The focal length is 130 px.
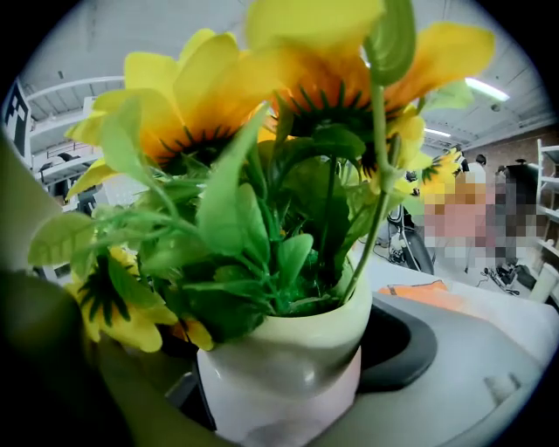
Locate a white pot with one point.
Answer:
(279, 384)

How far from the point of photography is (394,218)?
0.884 metres

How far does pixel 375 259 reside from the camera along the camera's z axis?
0.947m

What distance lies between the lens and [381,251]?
104.7 centimetres

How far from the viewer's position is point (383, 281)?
708 millimetres

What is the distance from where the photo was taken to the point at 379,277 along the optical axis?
0.751 metres
